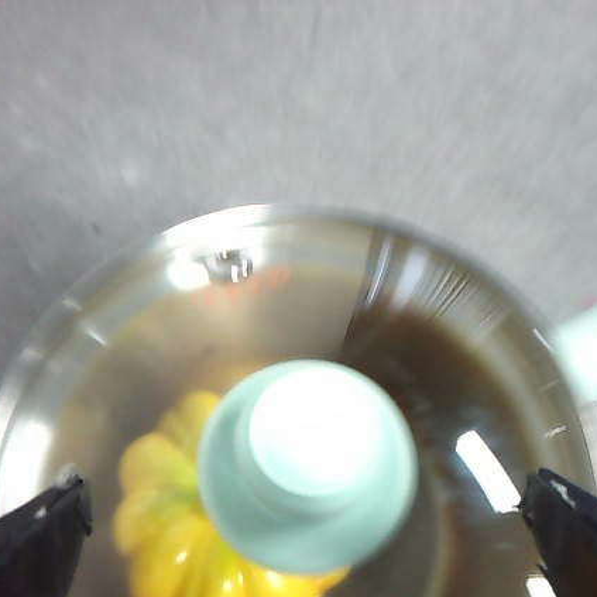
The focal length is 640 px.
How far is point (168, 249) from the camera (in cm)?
18.1
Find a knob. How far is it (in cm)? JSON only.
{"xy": [306, 466], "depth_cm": 12.5}
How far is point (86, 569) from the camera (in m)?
0.182
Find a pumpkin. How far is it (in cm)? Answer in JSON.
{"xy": [179, 565], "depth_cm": 18.9}
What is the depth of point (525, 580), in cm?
17.6
